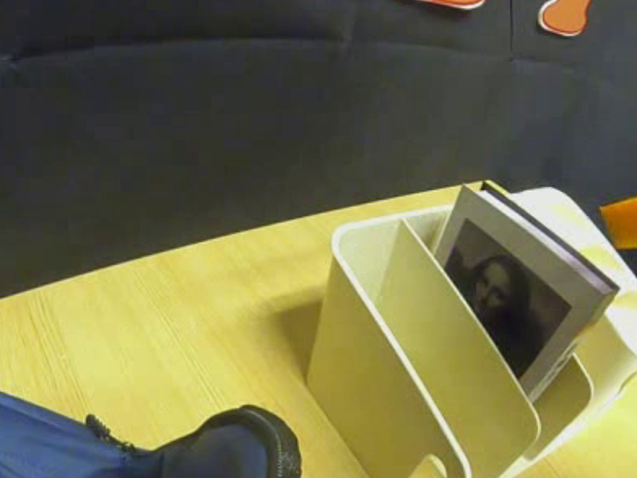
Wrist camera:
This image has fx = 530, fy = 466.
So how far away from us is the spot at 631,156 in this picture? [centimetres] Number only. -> 122.3
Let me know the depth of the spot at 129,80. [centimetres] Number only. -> 41.7
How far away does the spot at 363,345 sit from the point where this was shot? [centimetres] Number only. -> 39.3
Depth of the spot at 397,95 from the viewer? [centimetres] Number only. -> 62.6
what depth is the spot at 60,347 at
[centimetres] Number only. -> 47.2
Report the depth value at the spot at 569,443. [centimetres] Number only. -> 49.3
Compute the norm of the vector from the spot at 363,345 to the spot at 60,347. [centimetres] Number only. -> 30.9
